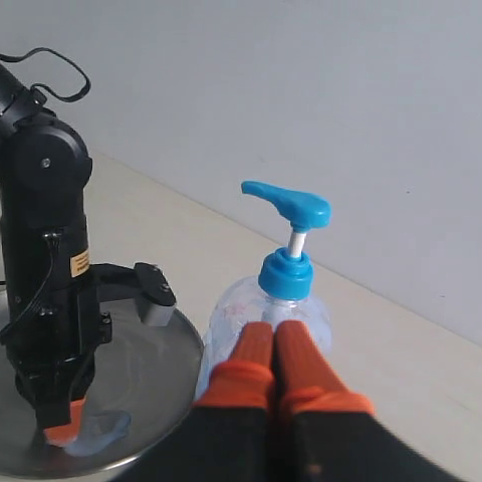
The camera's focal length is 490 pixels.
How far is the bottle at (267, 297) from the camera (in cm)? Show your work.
True size ≈ 7.3 cm
Opposite edges: (228, 289), (328, 311)
Size in pixels = √((328 − 228)² + (311 − 289)²) = 102 px
Distance = focal length × true size / size in pixels = 490 × 7.3 / 102 = 35.1 cm
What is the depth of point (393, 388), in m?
0.560
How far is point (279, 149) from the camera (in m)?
0.720
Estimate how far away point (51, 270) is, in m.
0.338
